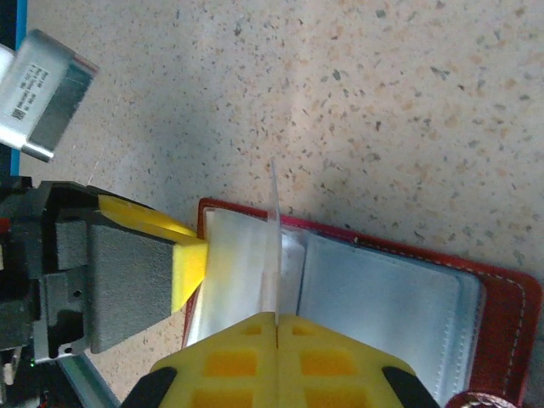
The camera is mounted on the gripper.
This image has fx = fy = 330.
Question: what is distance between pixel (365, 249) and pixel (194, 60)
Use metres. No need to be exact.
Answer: Somewhere around 0.16 metres.

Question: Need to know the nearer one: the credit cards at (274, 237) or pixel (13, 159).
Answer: The credit cards at (274, 237).

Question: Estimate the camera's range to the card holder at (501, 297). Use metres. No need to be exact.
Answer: Looks like 0.10 metres.

